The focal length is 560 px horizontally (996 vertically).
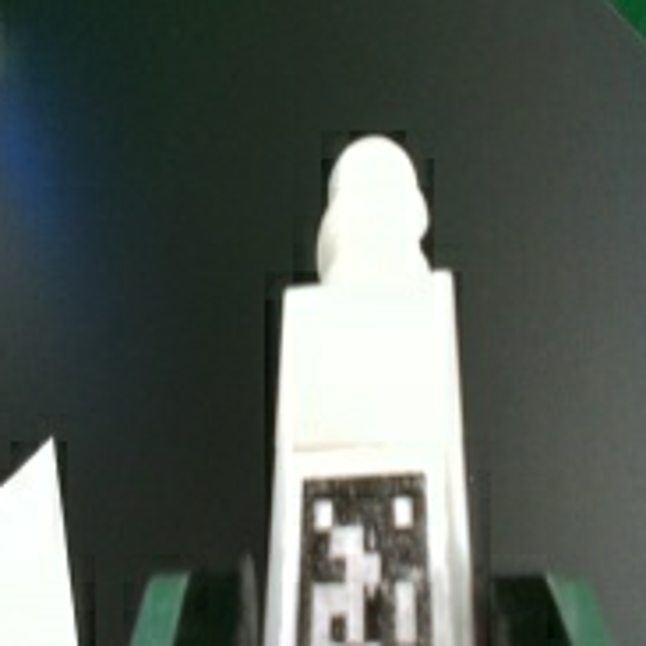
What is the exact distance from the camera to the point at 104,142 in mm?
286

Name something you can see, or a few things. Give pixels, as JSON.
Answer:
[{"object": "leg", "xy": [368, 464]}]

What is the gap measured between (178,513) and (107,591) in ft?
0.090

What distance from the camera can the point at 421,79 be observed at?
24.8 centimetres

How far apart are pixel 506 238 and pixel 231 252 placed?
0.112 meters

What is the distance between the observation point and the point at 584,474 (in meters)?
0.170

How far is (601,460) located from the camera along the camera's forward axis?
0.560ft

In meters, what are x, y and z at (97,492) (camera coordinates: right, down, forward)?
(-0.085, 0.036, 0.210)

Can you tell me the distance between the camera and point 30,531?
211mm

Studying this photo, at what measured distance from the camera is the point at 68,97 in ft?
1.009

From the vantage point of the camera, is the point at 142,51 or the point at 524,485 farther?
the point at 142,51

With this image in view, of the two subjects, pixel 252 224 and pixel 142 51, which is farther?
pixel 142 51

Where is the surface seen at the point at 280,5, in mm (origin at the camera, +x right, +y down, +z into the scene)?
(-22, -93, 292)

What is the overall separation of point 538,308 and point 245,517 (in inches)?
4.31

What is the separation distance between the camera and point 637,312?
7.28 inches

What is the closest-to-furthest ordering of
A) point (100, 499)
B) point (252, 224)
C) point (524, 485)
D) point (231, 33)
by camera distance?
point (524, 485)
point (100, 499)
point (252, 224)
point (231, 33)

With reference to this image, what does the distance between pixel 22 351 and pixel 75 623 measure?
0.087 meters

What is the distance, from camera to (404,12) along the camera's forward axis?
267 mm
